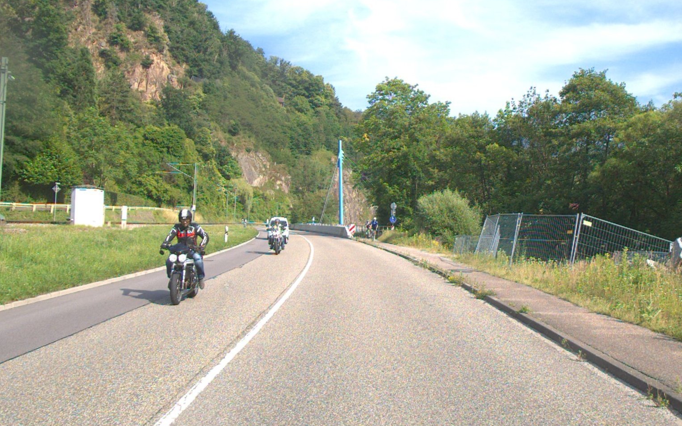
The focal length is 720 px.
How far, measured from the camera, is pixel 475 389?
6661mm

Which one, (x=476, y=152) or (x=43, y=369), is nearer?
(x=43, y=369)

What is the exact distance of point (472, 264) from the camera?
2607cm

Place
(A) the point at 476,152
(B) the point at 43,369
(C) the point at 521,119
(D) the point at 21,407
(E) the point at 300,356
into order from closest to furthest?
(D) the point at 21,407 → (B) the point at 43,369 → (E) the point at 300,356 → (C) the point at 521,119 → (A) the point at 476,152

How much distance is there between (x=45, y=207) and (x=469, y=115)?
3860cm

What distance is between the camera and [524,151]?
65.8 meters

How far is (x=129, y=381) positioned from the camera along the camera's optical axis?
280 inches

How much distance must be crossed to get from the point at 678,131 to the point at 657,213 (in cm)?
995

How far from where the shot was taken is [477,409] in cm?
600

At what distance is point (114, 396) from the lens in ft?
21.5

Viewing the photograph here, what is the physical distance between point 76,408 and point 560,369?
4.81 metres

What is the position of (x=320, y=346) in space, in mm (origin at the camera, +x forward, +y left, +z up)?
(9122, 253, -1611)

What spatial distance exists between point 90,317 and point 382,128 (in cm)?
6472

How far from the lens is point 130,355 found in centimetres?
852

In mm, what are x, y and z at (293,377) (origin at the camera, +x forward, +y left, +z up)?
(7238, 466, -1566)

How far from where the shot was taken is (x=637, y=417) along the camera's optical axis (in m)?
5.72

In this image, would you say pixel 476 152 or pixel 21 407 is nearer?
pixel 21 407

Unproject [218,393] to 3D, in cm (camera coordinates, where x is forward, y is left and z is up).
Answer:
(656, 110, -155)

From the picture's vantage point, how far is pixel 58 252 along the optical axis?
812 inches

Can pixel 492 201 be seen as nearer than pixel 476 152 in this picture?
Yes

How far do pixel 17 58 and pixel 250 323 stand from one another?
60103 millimetres

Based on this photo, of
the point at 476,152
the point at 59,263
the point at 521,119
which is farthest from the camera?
the point at 476,152

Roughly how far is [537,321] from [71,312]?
298 inches
